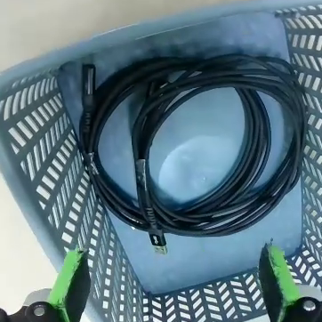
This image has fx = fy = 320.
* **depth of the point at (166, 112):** 9.7 inches
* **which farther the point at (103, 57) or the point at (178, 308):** the point at (178, 308)
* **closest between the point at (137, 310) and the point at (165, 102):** the point at (165, 102)
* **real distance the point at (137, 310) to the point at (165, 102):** 8.3 inches
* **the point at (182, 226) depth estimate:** 12.2 inches
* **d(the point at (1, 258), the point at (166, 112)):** 9.9 inches
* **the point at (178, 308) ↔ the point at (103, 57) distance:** 10.8 inches
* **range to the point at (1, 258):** 12.8 inches
